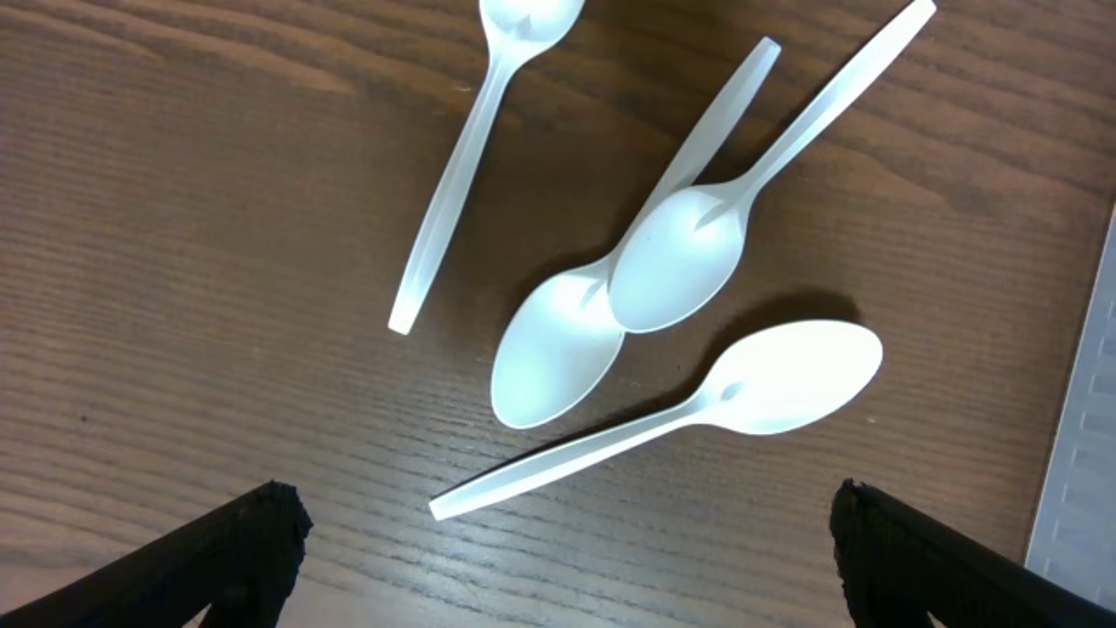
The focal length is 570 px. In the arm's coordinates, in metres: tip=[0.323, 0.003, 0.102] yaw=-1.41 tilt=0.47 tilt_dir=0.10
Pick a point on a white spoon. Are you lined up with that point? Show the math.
White spoon: pixel (792, 372)
Where the gripper would land: (550, 418)
Gap right in the image ≈ 0.085 m
Gap up in the image ≈ 0.016 m
Image right, in the arm's axes = (cos(yaw), sin(yaw)) = (cos(-1.41), sin(-1.41)) = (0.160, -0.987)
Image up, in the arm's axes = (-sin(yaw), cos(yaw)) = (0.987, 0.160)
Move = gap right × image right + gap up × image up = 0.085 × (0.160, -0.987) + 0.016 × (0.987, 0.160) = (0.029, -0.081) m
New position = tip + move = (0.323, 0.003) + (0.029, -0.081) = (0.352, -0.078) m
Distance to move = √(0.029² + (-0.081)²) = 0.086 m
Lined up (within 0.02 m)? 0.086 ≥ 0.02, so no
